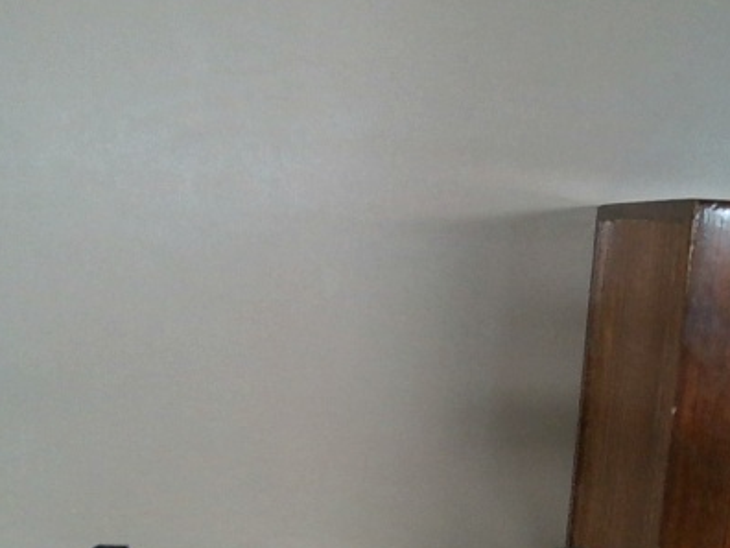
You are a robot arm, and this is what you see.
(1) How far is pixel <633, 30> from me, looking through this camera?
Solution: 57.0 cm
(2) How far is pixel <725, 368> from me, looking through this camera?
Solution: 37.5 cm
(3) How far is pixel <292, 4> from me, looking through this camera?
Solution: 59.0 cm
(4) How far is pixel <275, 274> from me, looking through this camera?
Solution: 60.7 cm
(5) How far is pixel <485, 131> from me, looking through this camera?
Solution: 58.5 cm
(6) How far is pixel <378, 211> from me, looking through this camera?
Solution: 59.7 cm
